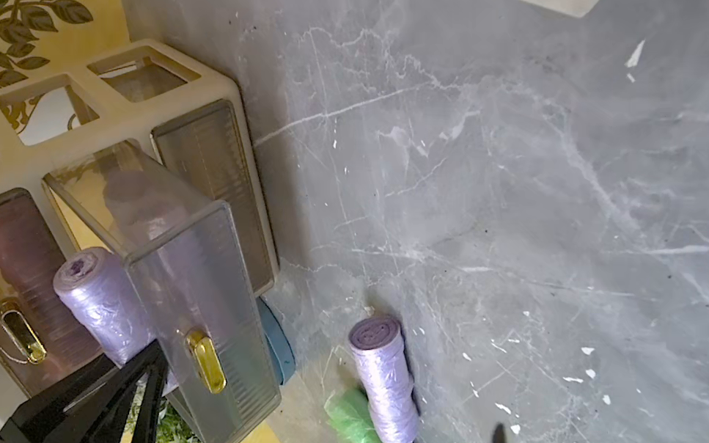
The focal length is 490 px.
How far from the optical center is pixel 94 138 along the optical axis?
32.0 centimetres

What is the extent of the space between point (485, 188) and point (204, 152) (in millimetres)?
226

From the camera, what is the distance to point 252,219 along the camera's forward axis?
437 mm

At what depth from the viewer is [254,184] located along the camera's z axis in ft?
1.39

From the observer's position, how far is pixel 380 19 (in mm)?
241

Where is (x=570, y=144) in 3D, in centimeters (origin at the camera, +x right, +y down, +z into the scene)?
(8.3, -2.8, 19.7)

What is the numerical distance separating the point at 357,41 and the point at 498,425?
0.24 m

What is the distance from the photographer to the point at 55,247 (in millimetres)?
323

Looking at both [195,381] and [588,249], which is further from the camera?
[195,381]

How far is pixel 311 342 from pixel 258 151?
21.3 centimetres

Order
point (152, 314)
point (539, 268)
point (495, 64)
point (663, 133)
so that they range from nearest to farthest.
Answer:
point (663, 133) < point (495, 64) < point (539, 268) < point (152, 314)

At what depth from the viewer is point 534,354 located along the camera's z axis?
26.8 centimetres

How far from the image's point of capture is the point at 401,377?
14.32 inches

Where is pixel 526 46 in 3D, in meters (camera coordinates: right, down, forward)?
(0.065, -0.062, 0.192)

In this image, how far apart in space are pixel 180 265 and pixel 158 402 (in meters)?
0.07

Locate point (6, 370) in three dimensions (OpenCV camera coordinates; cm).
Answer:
(-24.8, 9.8, 33.7)

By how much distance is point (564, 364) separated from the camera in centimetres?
25.3

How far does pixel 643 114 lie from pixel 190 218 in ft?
0.70

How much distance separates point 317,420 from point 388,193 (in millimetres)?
426

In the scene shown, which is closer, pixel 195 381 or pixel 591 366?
pixel 591 366

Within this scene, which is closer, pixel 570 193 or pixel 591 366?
pixel 570 193

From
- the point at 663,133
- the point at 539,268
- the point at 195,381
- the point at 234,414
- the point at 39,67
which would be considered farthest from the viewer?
the point at 39,67

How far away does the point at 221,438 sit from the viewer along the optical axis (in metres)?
0.35
